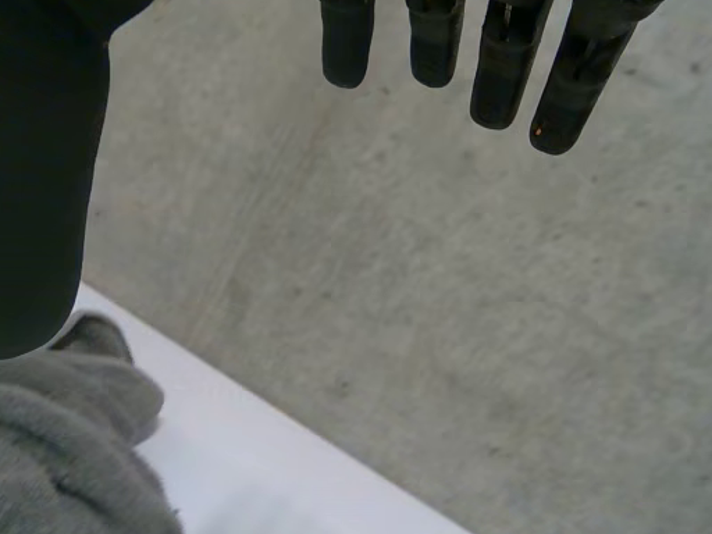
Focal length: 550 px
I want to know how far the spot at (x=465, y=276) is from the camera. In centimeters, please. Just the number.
67.2

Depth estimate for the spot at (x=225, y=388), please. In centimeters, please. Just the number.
70.8

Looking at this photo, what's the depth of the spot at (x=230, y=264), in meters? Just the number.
0.728

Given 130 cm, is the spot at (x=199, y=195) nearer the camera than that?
yep

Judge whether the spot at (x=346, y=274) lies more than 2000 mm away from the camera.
nope

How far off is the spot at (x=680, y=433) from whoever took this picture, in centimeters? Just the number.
63.8

